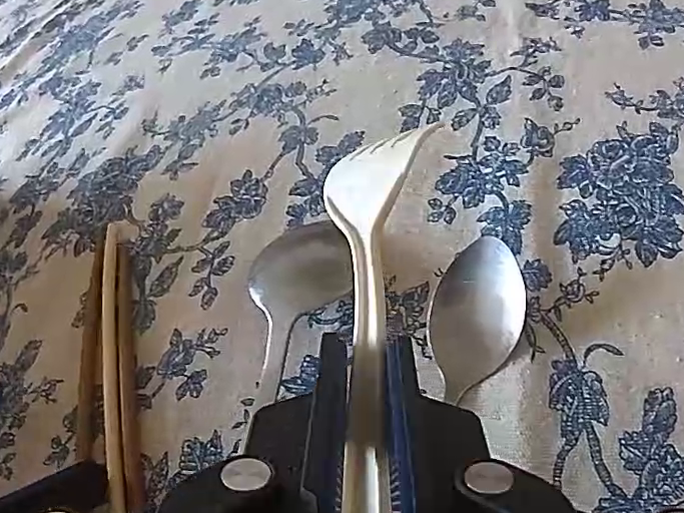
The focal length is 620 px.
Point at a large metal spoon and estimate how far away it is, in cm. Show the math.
Position in the image: (477, 308)
Edges: (443, 381), (510, 249)
Size in pixels = sqrt((510 - 443)^2 + (381 - 249)^2) = 148 px
Physical size: about 4.5 cm
Depth = focal length * physical size / size in pixels = 620 * 4.5 / 148 = 18.9 cm
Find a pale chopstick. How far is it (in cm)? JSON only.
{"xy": [109, 253], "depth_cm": 24.5}
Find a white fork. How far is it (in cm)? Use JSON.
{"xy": [366, 181], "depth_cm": 15.4}
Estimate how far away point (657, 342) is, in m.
0.17
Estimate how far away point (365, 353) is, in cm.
11.9
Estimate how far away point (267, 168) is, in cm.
26.3
